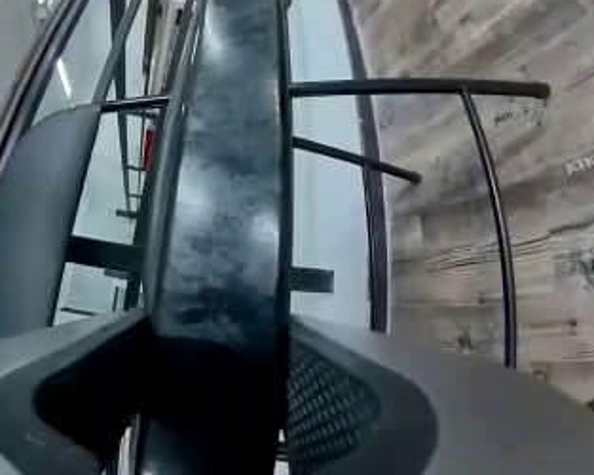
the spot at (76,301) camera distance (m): 4.91
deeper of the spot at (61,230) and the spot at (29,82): spot at (29,82)
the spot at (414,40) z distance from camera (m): 0.67
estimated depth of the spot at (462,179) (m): 0.58
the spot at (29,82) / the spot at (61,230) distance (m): 0.50
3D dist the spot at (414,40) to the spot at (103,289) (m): 6.59
